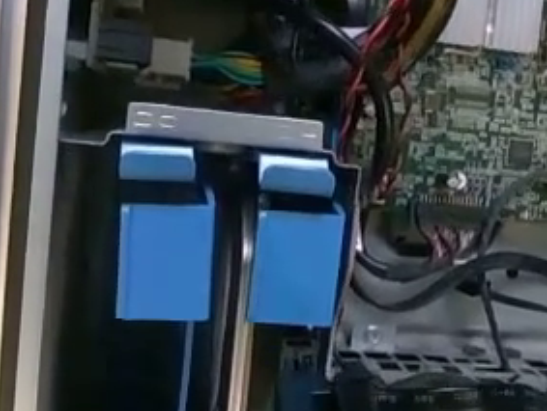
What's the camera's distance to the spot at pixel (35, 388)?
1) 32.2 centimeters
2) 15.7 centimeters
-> 2
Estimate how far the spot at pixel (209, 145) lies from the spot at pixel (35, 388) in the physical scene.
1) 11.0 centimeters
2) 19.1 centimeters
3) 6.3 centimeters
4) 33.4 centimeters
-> 3
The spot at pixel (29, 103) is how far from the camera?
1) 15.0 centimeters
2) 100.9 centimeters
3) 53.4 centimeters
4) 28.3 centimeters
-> 1
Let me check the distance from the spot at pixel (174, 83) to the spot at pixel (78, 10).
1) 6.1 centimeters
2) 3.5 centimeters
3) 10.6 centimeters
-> 1
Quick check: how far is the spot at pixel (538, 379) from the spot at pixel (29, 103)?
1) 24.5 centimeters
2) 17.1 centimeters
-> 1
